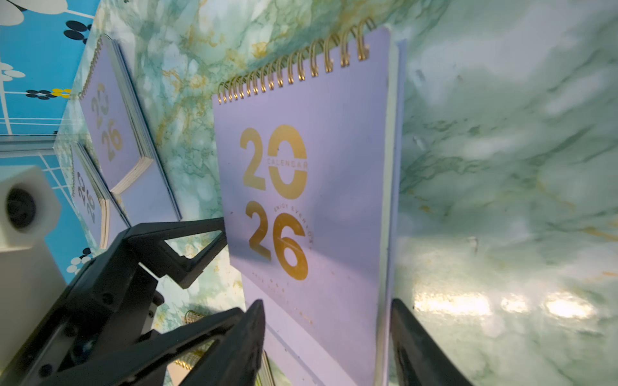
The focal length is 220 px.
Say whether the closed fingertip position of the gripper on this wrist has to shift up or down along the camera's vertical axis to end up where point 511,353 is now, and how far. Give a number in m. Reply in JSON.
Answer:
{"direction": "down", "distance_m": 0.024}

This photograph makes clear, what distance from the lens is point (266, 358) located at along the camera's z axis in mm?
208

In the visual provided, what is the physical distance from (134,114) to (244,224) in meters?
0.186

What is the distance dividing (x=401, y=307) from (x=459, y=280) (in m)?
0.045

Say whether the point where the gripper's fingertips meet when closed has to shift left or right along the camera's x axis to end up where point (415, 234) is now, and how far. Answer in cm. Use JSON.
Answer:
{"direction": "right", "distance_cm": 5.0}

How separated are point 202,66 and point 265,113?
0.090 meters

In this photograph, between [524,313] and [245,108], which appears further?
[245,108]

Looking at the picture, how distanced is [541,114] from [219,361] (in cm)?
14.0

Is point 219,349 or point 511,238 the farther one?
point 511,238

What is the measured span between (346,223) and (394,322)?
43 millimetres

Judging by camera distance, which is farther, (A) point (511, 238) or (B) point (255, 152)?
(B) point (255, 152)

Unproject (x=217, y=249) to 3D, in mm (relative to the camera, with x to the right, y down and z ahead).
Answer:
(-97, 52, 201)

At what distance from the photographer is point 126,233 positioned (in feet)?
0.575

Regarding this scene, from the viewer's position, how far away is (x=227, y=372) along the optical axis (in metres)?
0.062

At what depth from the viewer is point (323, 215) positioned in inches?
4.65

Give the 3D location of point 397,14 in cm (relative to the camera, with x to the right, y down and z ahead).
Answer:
(3.6, -7.7, 10.2)

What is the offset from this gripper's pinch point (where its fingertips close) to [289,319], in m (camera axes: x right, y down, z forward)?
(-0.024, 0.040, 0.066)

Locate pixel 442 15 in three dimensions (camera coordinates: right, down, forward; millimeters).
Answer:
(52, -70, 93)

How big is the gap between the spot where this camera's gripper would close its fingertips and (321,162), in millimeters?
66

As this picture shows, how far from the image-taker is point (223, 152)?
0.172 m

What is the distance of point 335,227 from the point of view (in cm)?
11.3

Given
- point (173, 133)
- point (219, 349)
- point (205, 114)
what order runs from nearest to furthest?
1. point (219, 349)
2. point (205, 114)
3. point (173, 133)

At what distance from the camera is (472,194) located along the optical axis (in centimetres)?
10.0

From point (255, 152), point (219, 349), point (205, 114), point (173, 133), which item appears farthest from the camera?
point (173, 133)

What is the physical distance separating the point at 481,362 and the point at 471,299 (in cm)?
3.3

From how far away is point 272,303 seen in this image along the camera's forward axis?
17.3 cm

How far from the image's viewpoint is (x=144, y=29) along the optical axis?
211mm
